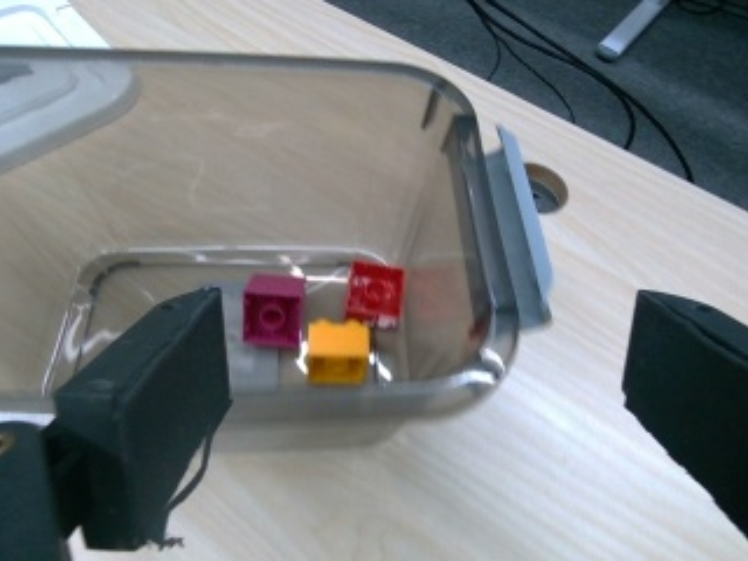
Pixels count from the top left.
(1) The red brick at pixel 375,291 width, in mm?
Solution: 32 mm
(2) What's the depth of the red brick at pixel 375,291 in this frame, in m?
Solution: 0.301 m
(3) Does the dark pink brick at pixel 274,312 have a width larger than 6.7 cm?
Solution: no
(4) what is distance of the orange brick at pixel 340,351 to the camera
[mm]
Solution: 260 mm
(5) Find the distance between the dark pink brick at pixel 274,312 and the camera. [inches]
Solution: 11.3 in
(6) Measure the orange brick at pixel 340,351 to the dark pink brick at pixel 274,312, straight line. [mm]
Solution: 51 mm
